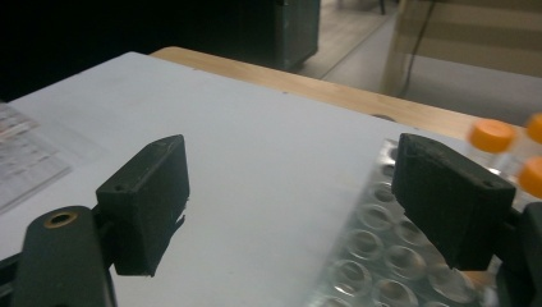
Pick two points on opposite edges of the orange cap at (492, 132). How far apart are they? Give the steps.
Real size ≈ 2.0 cm
Edges: (485, 151), (497, 120)
Apparent size = √((497 - 485)² + (151 - 120)²) = 33 px
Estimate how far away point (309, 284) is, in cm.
22.1
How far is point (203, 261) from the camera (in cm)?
24.0
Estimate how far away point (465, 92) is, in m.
1.73
